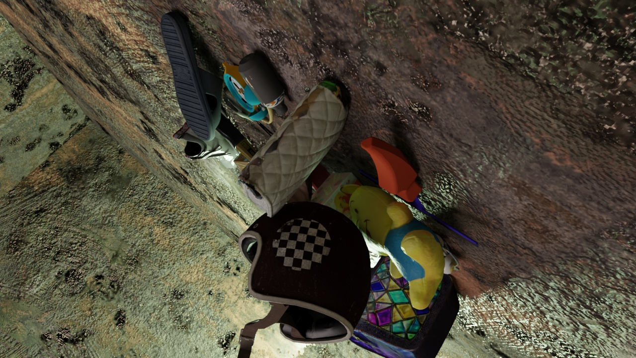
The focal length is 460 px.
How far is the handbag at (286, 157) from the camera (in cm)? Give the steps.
Edge pixels: (340, 88), (247, 197)
True span parallel to the image plane ≈ 21.0 cm
Apparent span = √((340 - 247)² + (197 - 88)²) = 143 px
Depth = focal length · true span / apparent span = 460 · 21.0 / 143 = 67.6 cm
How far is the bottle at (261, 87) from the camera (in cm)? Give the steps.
Edge pixels: (245, 55), (286, 112)
True span parallel to the image plane ≈ 11.5 cm
Apparent span = √((286 - 245)² + (112 - 55)²) = 70 px
Depth = focal length · true span / apparent span = 460 · 11.5 / 70 = 75.6 cm
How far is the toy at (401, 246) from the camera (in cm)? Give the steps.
Edge pixels: (342, 186), (427, 306)
True span parallel to the image plane ≈ 24.3 cm
Apparent span = √((427 - 342)² + (306 - 186)²) = 147 px
Depth = focal length · true span / apparent span = 460 · 24.3 / 147 = 76.0 cm
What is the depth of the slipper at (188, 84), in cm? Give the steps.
Edge pixels: (177, 12), (208, 141)
True span parallel to the image plane ≈ 26.1 cm
Apparent span = √((208 - 177)² + (141 - 12)²) = 133 px
Depth = focal length · true span / apparent span = 460 · 26.1 / 133 = 90.3 cm
